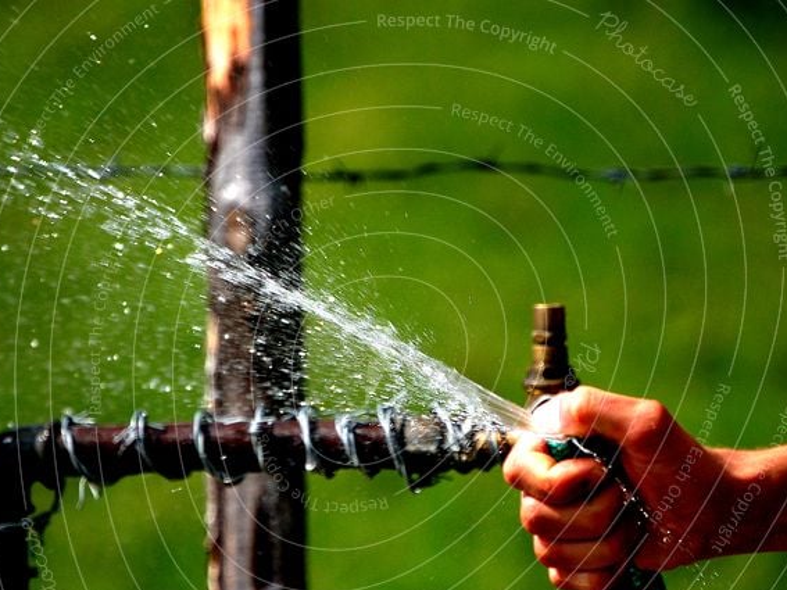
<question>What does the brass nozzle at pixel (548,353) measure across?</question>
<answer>1.9 centimetres</answer>
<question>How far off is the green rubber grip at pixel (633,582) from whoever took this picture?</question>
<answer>111.9 centimetres</answer>
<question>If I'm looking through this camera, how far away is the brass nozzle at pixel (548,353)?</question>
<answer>108.3 centimetres</answer>
